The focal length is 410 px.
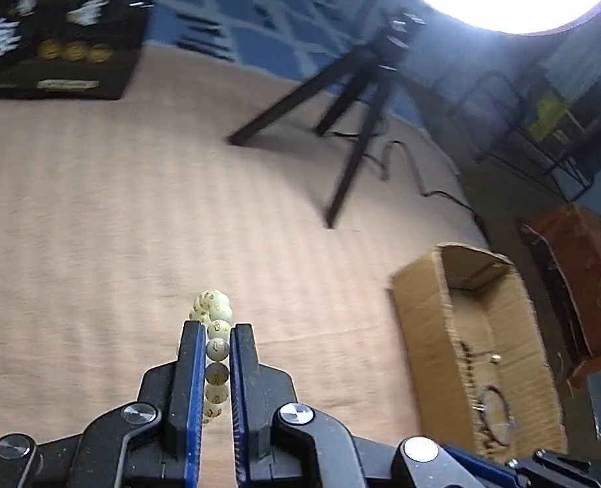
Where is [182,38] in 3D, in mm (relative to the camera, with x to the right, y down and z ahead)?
(-139, -262, 450)

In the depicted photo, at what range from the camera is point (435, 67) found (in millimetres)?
1932

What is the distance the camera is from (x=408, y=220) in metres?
0.462

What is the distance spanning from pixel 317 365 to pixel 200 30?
451 millimetres

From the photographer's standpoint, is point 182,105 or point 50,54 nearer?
point 50,54

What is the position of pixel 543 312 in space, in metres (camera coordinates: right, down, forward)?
(0.971, 0.265, 1.369)

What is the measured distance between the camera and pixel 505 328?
41.0cm

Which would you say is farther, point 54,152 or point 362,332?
point 362,332

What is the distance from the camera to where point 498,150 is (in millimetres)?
2036

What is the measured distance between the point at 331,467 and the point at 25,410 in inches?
7.06

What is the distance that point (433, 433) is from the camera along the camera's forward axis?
0.944ft

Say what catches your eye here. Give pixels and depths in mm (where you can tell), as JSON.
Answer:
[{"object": "black printed bag", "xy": [10, 22], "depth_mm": 204}, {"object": "tripod", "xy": [370, 112], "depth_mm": 332}, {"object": "pale yellow bead bracelet", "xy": [215, 343]}]

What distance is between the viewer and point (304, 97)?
1.122 feet

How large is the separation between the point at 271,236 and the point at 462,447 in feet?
0.742

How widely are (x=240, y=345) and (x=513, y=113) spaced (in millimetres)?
1989

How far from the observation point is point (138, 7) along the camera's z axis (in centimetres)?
25.7

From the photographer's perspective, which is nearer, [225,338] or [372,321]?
[225,338]

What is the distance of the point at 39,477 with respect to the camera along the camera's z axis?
0.184 ft
